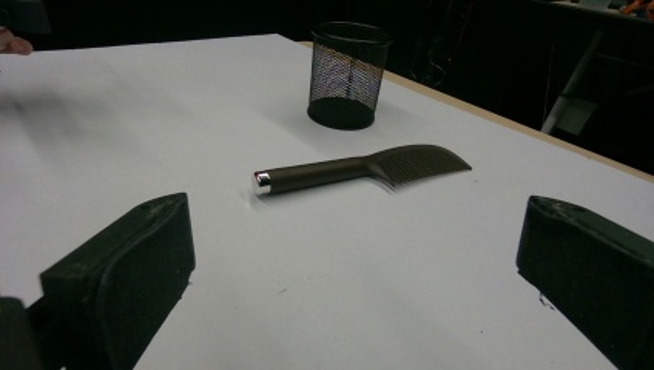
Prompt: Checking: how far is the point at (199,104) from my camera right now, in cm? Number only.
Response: 39.7

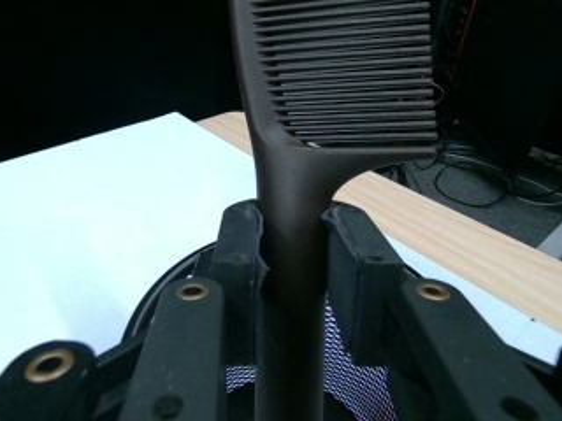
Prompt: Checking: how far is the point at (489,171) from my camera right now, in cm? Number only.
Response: 165.8

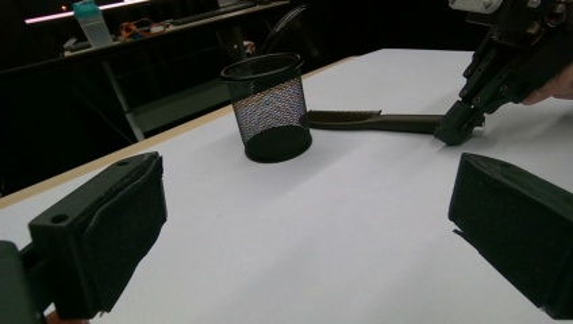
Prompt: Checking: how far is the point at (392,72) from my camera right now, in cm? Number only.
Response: 54.6

